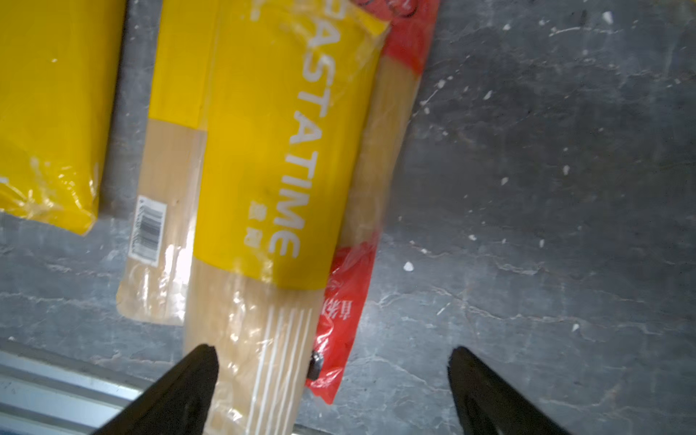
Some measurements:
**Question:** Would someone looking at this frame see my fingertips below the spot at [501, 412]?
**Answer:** No.

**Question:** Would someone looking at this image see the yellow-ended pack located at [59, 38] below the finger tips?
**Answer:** No.

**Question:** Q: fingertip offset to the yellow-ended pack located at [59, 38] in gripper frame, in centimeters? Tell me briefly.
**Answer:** The fingertips need to go 15.4 cm to the left, 11.1 cm up and 10.7 cm forward.

